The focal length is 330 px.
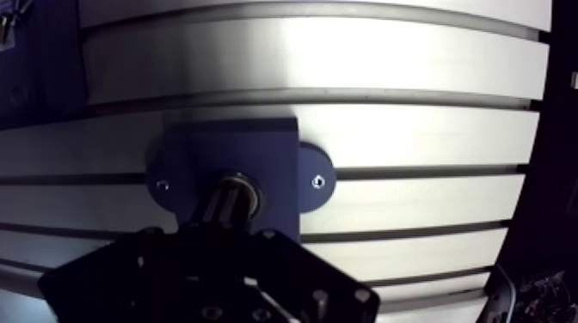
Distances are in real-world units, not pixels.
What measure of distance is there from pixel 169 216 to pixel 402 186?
0.160 meters

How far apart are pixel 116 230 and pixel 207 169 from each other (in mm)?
108

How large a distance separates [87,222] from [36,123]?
8.7 centimetres

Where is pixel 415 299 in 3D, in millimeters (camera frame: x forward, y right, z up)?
(259, 114, -114)

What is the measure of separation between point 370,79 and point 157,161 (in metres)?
0.134

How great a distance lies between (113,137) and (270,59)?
11.3 centimetres

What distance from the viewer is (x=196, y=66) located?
0.575 feet

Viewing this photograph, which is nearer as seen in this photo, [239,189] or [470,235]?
[239,189]

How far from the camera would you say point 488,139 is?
0.194 m

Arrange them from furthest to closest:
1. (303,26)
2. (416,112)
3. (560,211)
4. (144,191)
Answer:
(560,211) → (144,191) → (416,112) → (303,26)

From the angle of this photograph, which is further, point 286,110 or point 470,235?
point 470,235

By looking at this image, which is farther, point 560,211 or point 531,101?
point 560,211

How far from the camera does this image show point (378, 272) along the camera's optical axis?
0.243 m

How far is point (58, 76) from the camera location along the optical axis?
0.147 metres

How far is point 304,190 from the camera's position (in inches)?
7.77

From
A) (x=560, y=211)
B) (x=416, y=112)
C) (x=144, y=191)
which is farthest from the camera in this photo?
(x=560, y=211)

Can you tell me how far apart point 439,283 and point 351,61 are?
0.201 meters

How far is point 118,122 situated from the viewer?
0.189m

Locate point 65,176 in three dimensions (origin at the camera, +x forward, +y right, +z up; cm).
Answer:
(21.2, -16.9, -0.5)

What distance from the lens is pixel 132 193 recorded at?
0.696 feet

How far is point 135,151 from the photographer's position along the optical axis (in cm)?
19.8

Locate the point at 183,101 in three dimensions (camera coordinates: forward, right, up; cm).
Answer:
(18.9, -6.1, 4.1)

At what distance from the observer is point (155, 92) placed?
0.181 m
